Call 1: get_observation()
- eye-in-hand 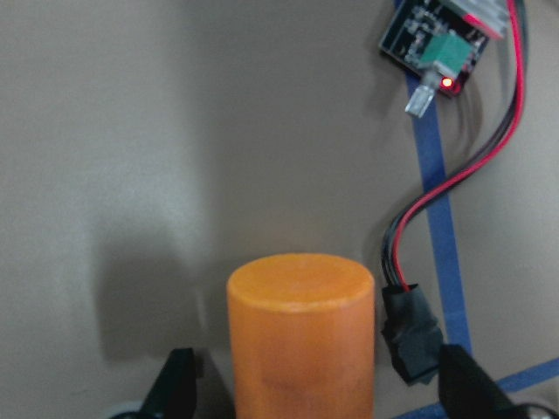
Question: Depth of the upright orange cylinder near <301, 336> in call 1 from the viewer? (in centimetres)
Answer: Approx. 11.3cm

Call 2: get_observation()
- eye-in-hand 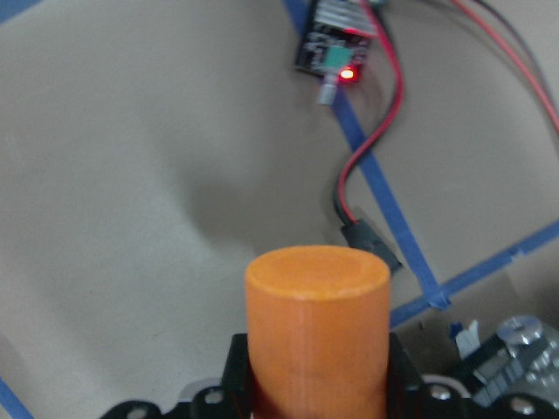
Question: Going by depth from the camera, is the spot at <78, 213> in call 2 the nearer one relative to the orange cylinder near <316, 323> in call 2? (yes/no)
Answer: No

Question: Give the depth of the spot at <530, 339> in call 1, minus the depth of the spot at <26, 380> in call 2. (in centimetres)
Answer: -4.7cm

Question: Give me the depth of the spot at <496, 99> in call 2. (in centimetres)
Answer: Approx. 21.9cm

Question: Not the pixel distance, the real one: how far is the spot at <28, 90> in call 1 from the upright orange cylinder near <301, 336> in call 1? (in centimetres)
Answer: Approx. 11.1cm

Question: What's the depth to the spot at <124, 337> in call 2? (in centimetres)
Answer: Approx. 22.6cm

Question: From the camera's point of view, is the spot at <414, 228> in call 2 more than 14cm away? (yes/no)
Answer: Yes

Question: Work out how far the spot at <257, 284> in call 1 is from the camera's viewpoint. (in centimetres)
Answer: Approx. 12.6cm

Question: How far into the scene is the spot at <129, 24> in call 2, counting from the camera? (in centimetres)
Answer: Approx. 19.8cm

